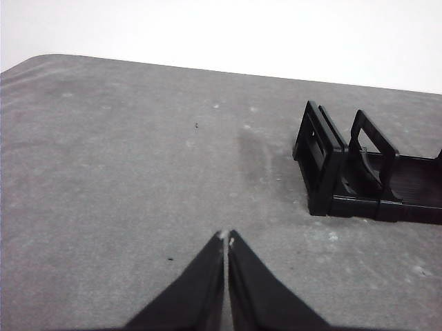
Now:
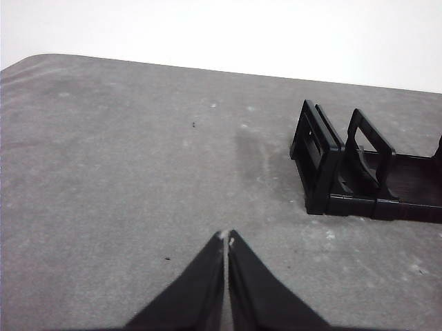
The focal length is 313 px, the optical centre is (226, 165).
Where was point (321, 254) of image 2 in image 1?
[324, 255]
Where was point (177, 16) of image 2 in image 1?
[180, 17]
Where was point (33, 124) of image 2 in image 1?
[37, 124]
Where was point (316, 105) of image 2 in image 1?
[319, 106]
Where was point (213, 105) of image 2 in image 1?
[216, 106]
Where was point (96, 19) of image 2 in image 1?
[99, 20]
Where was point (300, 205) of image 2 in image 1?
[303, 206]
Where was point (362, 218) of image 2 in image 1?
[365, 220]
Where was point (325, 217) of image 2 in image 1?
[328, 218]
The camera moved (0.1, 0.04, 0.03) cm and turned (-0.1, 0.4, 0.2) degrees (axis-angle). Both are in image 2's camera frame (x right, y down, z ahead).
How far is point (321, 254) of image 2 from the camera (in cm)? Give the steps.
In image 1: (324, 255)
Lens distortion: small
Without the rotation = (324, 255) rotated by (0.1, -0.4, -0.2) degrees = (322, 254)
Parallax in x = 322 - 321 = 1 px, too small to triangulate
Estimated depth ≈ 27.9 cm
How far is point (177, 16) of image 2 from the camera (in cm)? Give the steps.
In image 1: (180, 17)
Lens distortion: small
Without the rotation = (180, 17) rotated by (0.1, -0.4, -0.2) degrees = (177, 16)
Parallax in x = 177 - 177 = 0 px, too small to triangulate
Estimated depth ≈ 65.2 cm
